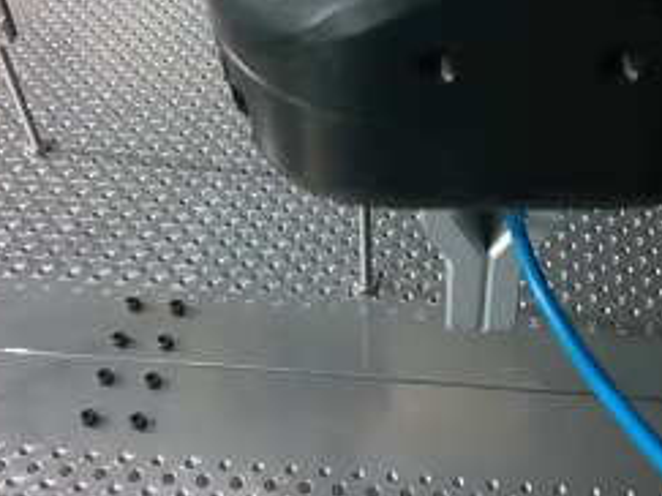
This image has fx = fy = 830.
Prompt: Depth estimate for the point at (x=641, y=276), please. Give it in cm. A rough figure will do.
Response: 58 cm

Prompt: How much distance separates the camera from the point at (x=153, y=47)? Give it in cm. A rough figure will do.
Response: 80 cm

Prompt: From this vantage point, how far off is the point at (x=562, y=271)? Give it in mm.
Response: 592 mm

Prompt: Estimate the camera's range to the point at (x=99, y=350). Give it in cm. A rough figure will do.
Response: 56 cm

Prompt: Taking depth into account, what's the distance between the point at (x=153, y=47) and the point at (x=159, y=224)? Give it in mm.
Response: 238 mm

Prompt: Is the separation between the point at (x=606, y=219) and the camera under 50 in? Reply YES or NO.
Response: YES

